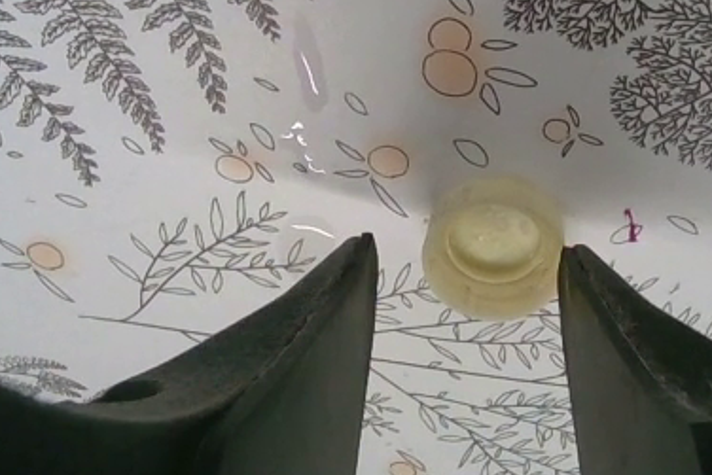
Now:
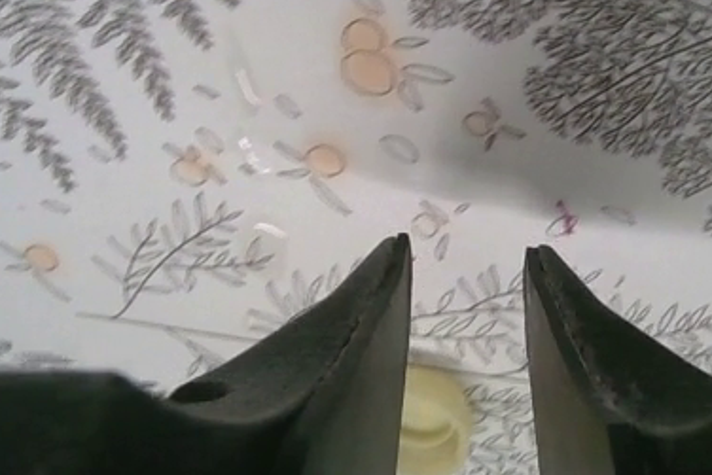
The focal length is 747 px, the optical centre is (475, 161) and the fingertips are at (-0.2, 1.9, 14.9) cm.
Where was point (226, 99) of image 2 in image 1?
[287, 93]
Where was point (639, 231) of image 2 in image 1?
[701, 241]
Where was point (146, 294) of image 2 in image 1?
[165, 296]
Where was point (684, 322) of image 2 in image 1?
out of view
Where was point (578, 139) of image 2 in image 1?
[656, 149]
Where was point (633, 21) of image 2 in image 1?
out of view
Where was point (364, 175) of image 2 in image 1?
[428, 177]
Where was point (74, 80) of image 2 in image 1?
[113, 65]
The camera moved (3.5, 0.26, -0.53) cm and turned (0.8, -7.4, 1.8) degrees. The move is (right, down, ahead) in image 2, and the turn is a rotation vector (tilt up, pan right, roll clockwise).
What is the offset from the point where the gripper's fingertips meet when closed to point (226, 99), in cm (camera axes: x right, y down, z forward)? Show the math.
In image 1: (287, 93)
Lens distortion: small
Without the rotation = (287, 93) rotated by (-0.8, 7.4, -1.8) degrees = (385, 109)
Disparity in x = 385 - 226 = 159 px
Pixels from centre = 385 - 475 = -90 px
Depth = (focal length * move right - pixels from centre * move ahead) / disparity = (747 * 3.5 - (-90) * (-0.53)) / 159 = (2614.5 - 47.7) / 159 = 2566.8 / 159 = 16.1 cm
Right of the camera = (x - centre x) * depth / focal length = (226 - 475) * 16.1 / 747 = -5.4 cm
Down from the camera = (y - centre y) * depth / focal length = (99 - 161) * 16.1 / 747 = -1.3 cm
Offset = (right, down, depth) - fingertips = (-5.4, -1.3, 16.1) - (-0.2, 1.9, 14.9) = (-5.2, -3.2, 1.2) cm
Is that point where the fingertips would close? no
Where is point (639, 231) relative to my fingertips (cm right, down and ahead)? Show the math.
In image 1: (701, 241)
Lens distortion: small
Without the rotation = (701, 241) rotated by (-0.8, 7.4, -1.8) degrees = (814, 247)
Disparity in x = 814 - 639 = 175 px
Pixels from centre = 814 - 475 = 339 px
Depth = (focal length * move right - pixels from centre * move ahead) / disparity = (747 * 3.5 - 339 * (-0.53)) / 175 = (2614.5 - (-179.67)) / 175 = 2794.17 / 175 = 16.0 cm
Right of the camera = (x - centre x) * depth / focal length = (639 - 475) * 16.0 / 747 = 3.5 cm
Down from the camera = (y - centre y) * depth / focal length = (231 - 161) * 16.0 / 747 = 1.5 cm
Offset = (right, down, depth) - fingertips = (3.5, 1.5, 16.0) - (-0.2, 1.9, 14.9) = (3.7, -0.4, 1.1) cm
Is that point where the fingertips would close? maybe
